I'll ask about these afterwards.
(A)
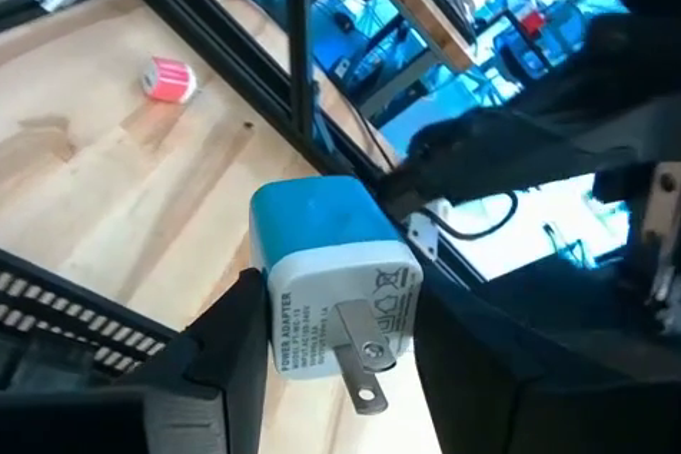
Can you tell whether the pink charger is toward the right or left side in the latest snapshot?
left
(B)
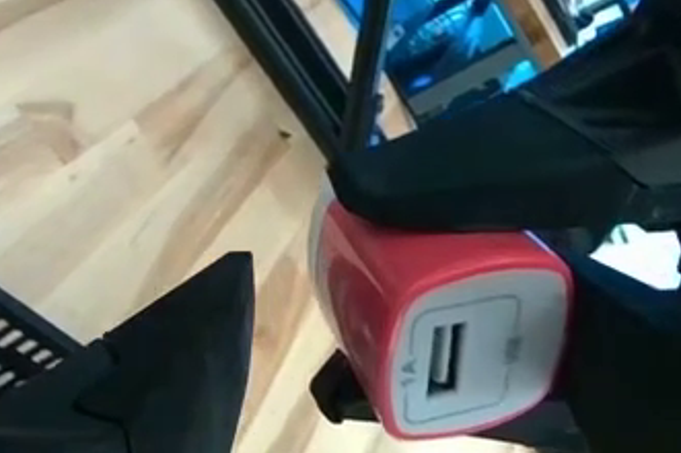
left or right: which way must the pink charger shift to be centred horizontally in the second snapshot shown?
left
